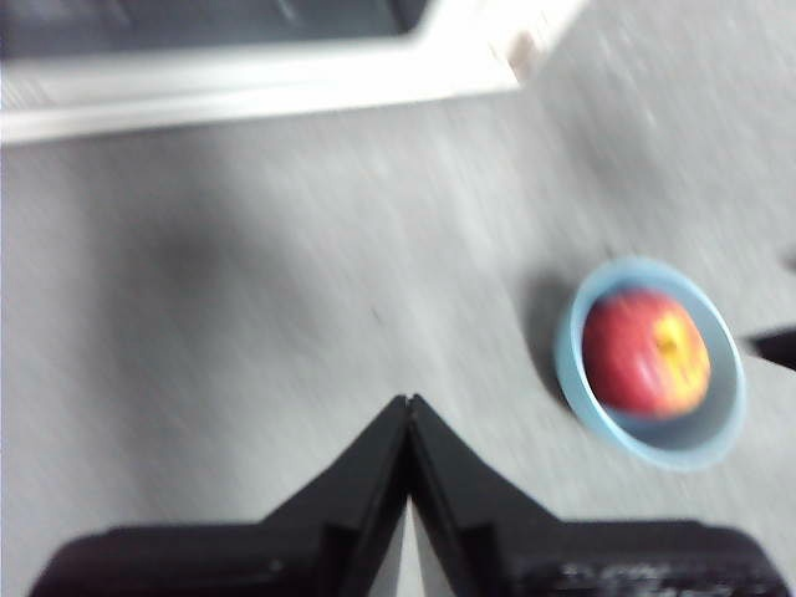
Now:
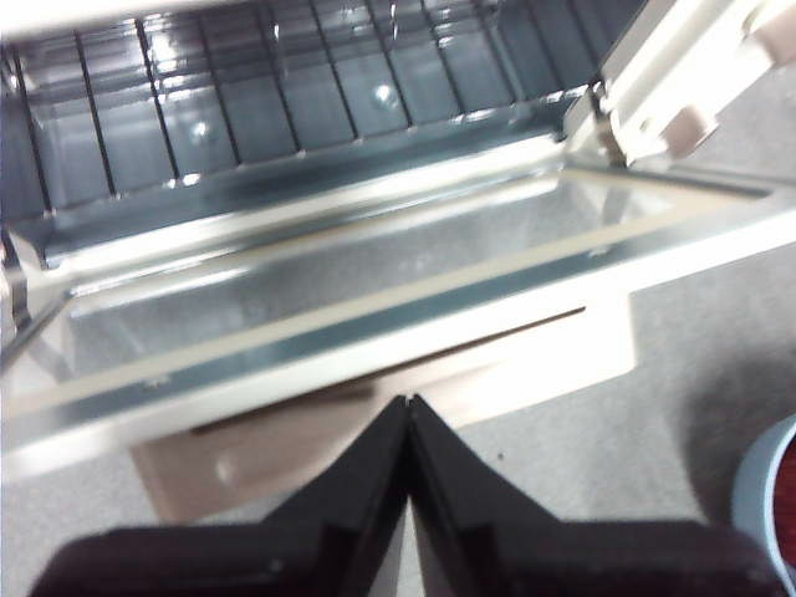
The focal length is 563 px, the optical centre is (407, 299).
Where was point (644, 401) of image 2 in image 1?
[494, 282]
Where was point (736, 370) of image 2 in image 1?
[565, 266]
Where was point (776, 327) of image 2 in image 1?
[596, 238]
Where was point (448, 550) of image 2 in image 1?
on the gripper
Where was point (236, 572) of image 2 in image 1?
on the gripper
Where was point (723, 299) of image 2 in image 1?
[557, 213]
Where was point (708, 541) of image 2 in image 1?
on the gripper
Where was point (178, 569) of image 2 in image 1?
on the gripper
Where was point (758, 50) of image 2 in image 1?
out of view
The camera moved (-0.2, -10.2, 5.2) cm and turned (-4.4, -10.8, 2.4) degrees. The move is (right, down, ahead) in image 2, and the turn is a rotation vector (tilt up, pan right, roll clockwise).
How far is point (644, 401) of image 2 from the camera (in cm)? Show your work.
In image 1: (494, 282)
Lens distortion: small
Corrected for the turn = (494, 282) rotated by (4.4, 10.8, -2.4) degrees = (606, 230)
Parallax in y = 230 − 401 = -171 px
Pixels from centre = 230 − 299 = -69 px
Depth = (focal length × move down − pixels from centre × move ahead) / parallax = (563 × (-10.2) − (-69) × 5.2) / (-171) = (-5742.6 − (-358.8)) / (-171) = -5383.8 / (-171) = 31.5 cm
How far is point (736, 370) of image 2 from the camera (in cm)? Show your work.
In image 1: (565, 266)
Lens distortion: small
Corrected for the turn = (565, 266) rotated by (4.4, 10.8, -2.4) degrees = (687, 209)
Parallax in y = 209 − 370 = -161 px
Pixels from centre = 209 − 299 = -90 px
Depth = (focal length × move down − pixels from centre × move ahead) / parallax = (563 × (-10.2) − (-90) × 5.2) / (-161) = (-5742.6 − (-468)) / (-161) = -5274.6 / (-161) = 32.8 cm
